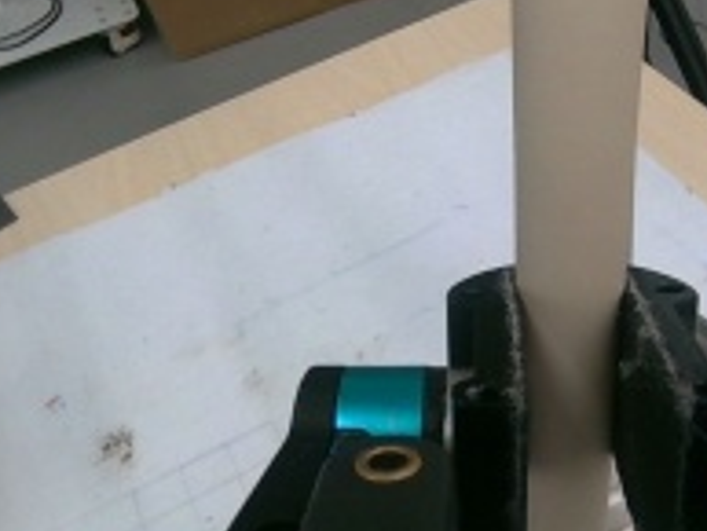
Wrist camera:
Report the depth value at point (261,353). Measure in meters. 0.431 m
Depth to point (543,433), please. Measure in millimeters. 107 mm
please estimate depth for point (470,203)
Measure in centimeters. 47.3 cm
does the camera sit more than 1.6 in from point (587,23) yep
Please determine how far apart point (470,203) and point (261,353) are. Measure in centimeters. 15.0 cm
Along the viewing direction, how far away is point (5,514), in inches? 15.8 in
